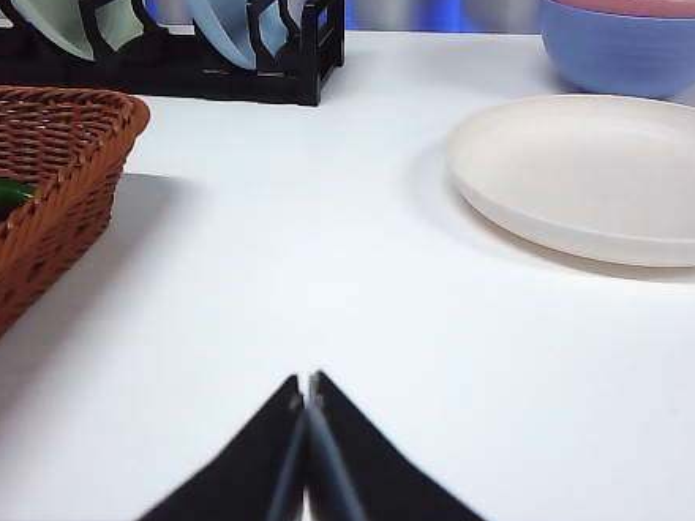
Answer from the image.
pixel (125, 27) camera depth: 0.631 metres
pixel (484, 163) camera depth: 0.446 metres
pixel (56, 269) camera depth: 0.336 metres
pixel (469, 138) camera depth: 0.453 metres
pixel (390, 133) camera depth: 0.514 metres
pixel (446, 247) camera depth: 0.382 metres
